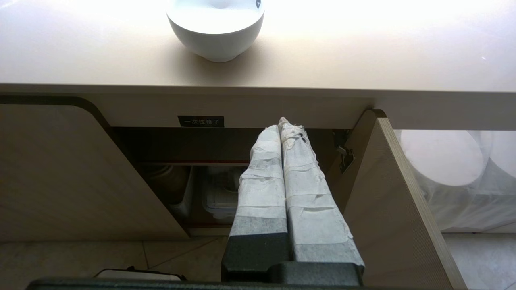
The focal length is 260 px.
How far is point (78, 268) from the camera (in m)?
1.122
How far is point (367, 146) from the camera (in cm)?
40.1
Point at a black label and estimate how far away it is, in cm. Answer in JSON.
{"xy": [200, 121], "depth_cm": 40.9}
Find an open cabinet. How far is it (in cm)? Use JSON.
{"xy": [60, 169], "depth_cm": 51.5}
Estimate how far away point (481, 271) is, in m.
1.210
